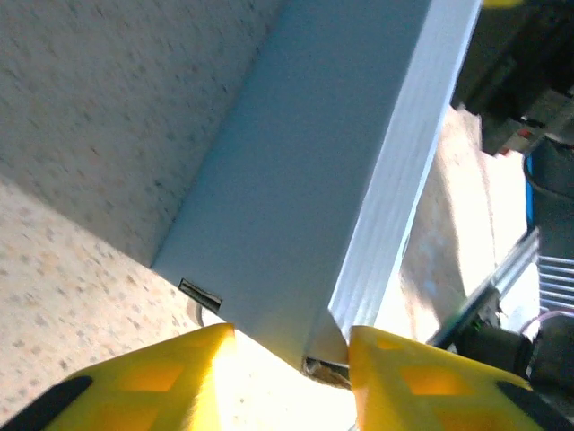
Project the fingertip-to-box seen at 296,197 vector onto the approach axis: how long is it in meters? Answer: ~0.044 m.
